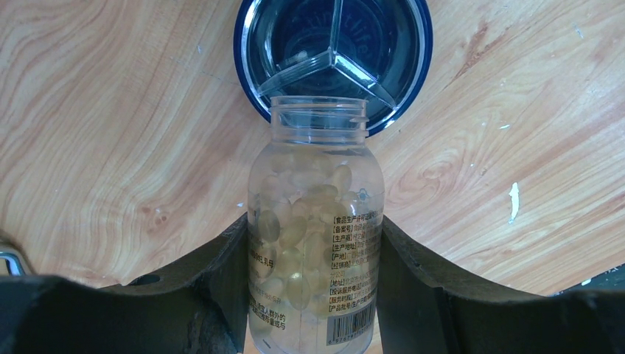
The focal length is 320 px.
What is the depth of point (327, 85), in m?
0.128
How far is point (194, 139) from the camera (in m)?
0.161
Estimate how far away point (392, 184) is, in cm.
17.8
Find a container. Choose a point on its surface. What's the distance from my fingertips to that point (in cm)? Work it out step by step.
Where the fingertips would meet: at (315, 217), depth ~ 14.9 cm
Container: at (315, 198), depth ~ 9.6 cm
Forward = object depth - fingertip depth = 9.6 - 14.9 = -5.3 cm
Right of the fingertips ~ 0.1 cm
Down from the fingertips ~ -1.2 cm
Straight-line distance = sqrt(forward**2 + right**2 + down**2) = sqrt((-5.3)**2 + 0.1**2 + (-1.2)**2) = 5.4 cm
